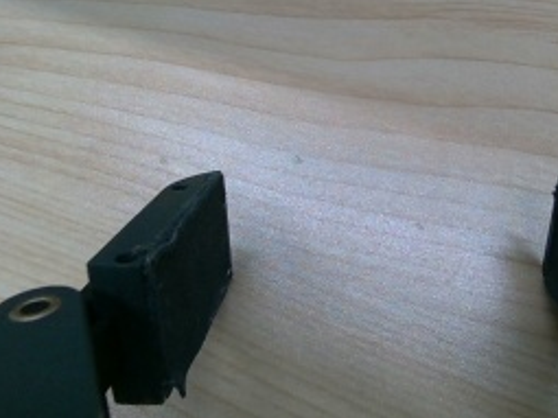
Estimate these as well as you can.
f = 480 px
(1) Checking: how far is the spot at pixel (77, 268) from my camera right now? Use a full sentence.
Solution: In this image, the depth of the spot at pixel (77, 268) is roughly 11.3 cm.
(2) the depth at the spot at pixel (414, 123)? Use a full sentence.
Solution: Seen from the camera, the spot at pixel (414, 123) lies at a depth of 11.9 cm.
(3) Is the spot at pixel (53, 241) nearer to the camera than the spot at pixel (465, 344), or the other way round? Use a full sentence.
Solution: Out of the spot at pixel (465, 344) and the spot at pixel (53, 241), closest to the camera is the spot at pixel (465, 344).
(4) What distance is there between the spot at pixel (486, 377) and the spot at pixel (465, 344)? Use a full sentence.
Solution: The real-world distance between the spot at pixel (486, 377) and the spot at pixel (465, 344) is approximately 0.7 cm.
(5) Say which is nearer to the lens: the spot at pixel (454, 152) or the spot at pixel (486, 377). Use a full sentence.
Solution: Weighing the spot at pixel (454, 152) against the spot at pixel (486, 377) for camera distance, the nearer is the spot at pixel (486, 377).
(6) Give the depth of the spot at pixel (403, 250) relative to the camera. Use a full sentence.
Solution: The distance between the camera and the spot at pixel (403, 250) comes out to 10.5 cm.
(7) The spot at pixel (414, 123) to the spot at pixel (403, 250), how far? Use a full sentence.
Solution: The direct distance between the spot at pixel (414, 123) and the spot at pixel (403, 250) works out to 3.5 cm.
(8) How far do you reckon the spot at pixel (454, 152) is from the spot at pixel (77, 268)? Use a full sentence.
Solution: Between the spot at pixel (454, 152) and the spot at pixel (77, 268), the distance is 9.2 cm.
